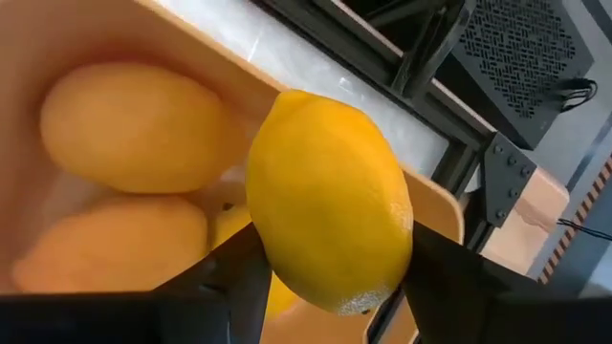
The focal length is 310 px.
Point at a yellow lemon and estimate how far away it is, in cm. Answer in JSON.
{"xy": [328, 200], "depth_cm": 7.6}
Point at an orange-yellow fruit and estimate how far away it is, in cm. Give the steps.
Position in the image: (141, 132)
Edge pixels: (121, 189), (164, 69)
Apparent size = sqrt((164 - 121)**2 + (189 - 69)**2) = 127 px
Actual size ~ 5.5 cm
Distance = focal length * actual size / apparent size = 310 * 5.5 / 127 = 13.4 cm
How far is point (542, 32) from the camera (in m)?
0.596
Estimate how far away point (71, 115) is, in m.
0.120
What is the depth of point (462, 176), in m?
0.227
